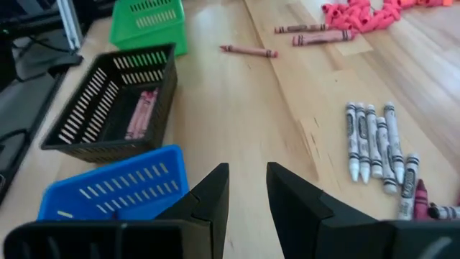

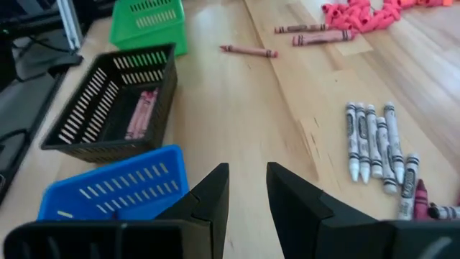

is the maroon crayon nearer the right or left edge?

Right.

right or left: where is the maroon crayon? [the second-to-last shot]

Right.

